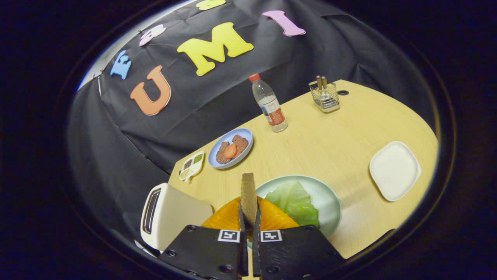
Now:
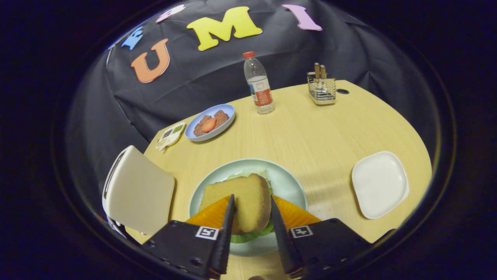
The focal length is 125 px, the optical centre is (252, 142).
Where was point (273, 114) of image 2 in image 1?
[288, 130]
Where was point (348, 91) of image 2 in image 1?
[347, 92]
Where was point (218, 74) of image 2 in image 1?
[223, 98]
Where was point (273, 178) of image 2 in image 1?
[307, 188]
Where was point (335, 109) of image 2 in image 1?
[341, 113]
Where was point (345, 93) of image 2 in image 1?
[345, 94]
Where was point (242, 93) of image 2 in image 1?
[251, 113]
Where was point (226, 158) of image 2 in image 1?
[257, 179]
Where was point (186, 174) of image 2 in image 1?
[222, 200]
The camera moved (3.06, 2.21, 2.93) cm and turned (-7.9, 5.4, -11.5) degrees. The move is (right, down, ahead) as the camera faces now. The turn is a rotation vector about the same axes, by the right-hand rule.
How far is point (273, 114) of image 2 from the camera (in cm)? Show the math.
Match in image 1: (288, 130)
Lens distortion: too large to triangulate
Depth by eye ~ 40.5 cm
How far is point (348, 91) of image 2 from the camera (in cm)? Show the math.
Match in image 1: (347, 92)
Lens distortion: too large to triangulate
Depth by eye ~ 39.3 cm
